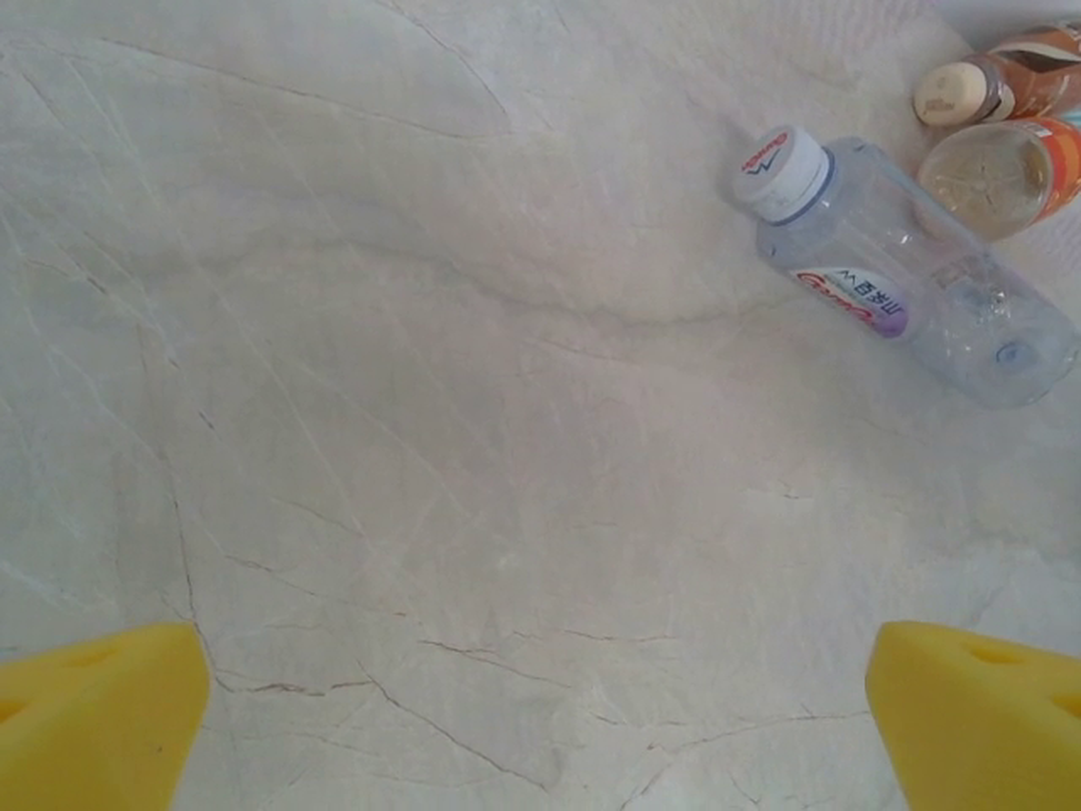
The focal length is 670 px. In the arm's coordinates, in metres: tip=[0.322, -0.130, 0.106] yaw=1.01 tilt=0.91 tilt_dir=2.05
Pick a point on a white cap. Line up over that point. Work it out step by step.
White cap: pixel (782, 176)
Spot straight below the gripper: (343, 637)
Error right in the picture ≈ 0.138 m
Error up in the picture ≈ 0.160 m
Picture right, in the arm's axes = (cos(yaw), sin(yaw)) = (cos(1.01), sin(1.01)) = (0.532, 0.847)
Picture up, in the arm's axes = (-sin(yaw), cos(yaw)) = (-0.847, 0.532)
Move = error right × picture right + error up × picture up = 0.138 × (0.532, 0.847) + 0.160 × (-0.847, 0.532) = (-0.062, 0.202) m
Target = tip + move = (0.322, -0.130) + (-0.062, 0.202) = (0.260, 0.072) m
Length of the move = √((-0.062)² + 0.202²) = 0.211 m
Already lined up (within 0.02 m)? 0.211 ≥ 0.02, so no
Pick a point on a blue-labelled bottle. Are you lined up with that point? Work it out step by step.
Blue-labelled bottle: pixel (850, 227)
Spot straight below the gripper: (343, 637)
Error right in the picture ≈ 0.161 m
Error up in the picture ≈ 0.140 m
Picture right, in the arm's axes = (cos(yaw), sin(yaw)) = (cos(1.01), sin(1.01)) = (0.532, 0.847)
Picture up, in the arm's axes = (-sin(yaw), cos(yaw)) = (-0.847, 0.532)
Move = error right × picture right + error up × picture up = 0.161 × (0.532, 0.847) + 0.140 × (-0.847, 0.532) = (-0.033, 0.211) m
Target = tip + move = (0.322, -0.130) + (-0.033, 0.211) = (0.289, 0.081) m
Length of the move = √((-0.033)² + 0.211²) = 0.214 m
Lined up (within 0.02 m)? 0.214 ≥ 0.02, so no
